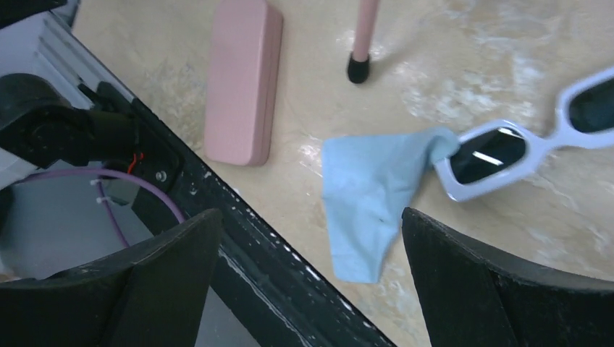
Determine whether the gripper is lined up with the light blue cloth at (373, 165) to a tolerance of 40 mm. Write 1 for yes and 0 for no. -> 0
Is the pink case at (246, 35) still farther away than 440 mm along the line the tool tip is pointing? Write 1 for yes and 0 for no. -> 0
With 60 mm more along my pointing direction, would I still be short of the light blue cloth? Write 1 for yes and 0 for no. -> 1
